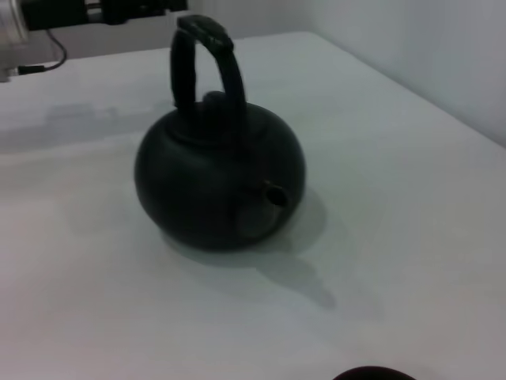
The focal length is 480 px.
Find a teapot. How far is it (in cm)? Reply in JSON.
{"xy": [218, 178], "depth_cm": 31.4}
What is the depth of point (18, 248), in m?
0.37
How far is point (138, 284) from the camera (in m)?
0.34
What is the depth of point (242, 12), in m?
1.01
